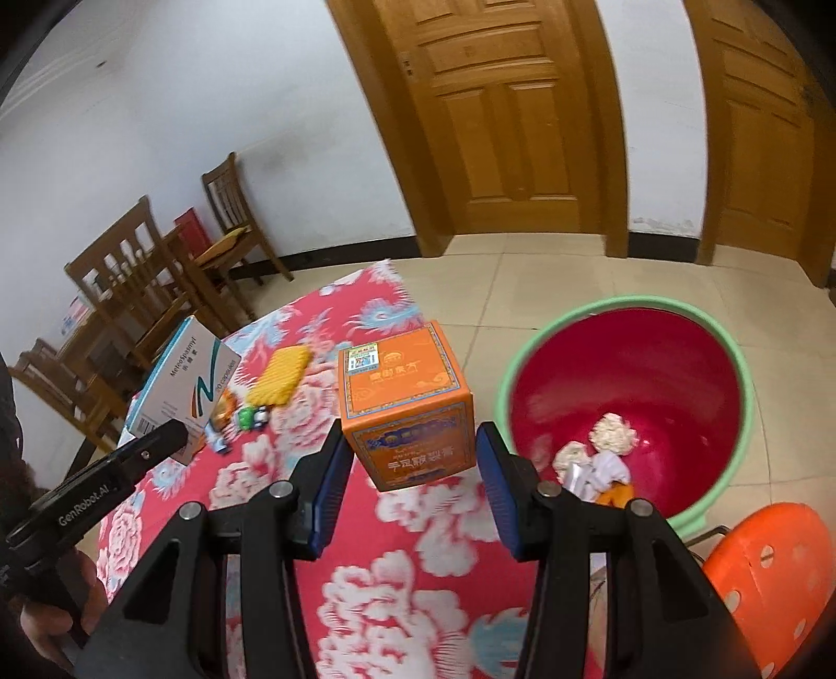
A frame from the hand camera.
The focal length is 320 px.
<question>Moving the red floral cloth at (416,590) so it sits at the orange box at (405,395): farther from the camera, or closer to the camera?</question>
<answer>closer</answer>
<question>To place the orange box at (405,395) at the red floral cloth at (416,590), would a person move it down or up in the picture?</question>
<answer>down</answer>
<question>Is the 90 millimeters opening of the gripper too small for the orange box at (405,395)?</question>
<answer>No.</answer>
